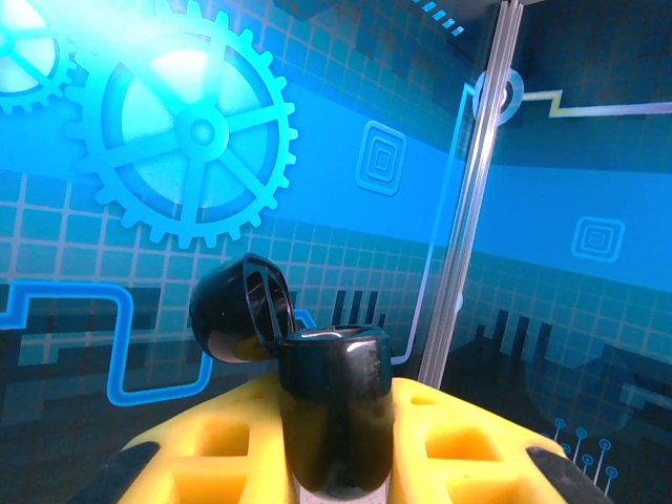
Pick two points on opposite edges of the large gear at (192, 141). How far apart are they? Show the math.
Actual size ≈ 24.6 cm
Edge pixels: (130, 42), (244, 223)
Apparent size = √((244 − 130)² + (223 − 42)²) = 214 px
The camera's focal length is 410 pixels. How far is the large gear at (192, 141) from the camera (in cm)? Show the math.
Depth = focal length × actual size / apparent size = 410 × 24.6 / 214 = 47.1 cm
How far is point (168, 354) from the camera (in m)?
0.527
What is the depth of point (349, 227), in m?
0.702
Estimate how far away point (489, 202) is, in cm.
87.6
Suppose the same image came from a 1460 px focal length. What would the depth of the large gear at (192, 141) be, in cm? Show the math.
Depth = focal length × actual size / apparent size = 1460 × 24.6 / 214 = 167.8 cm
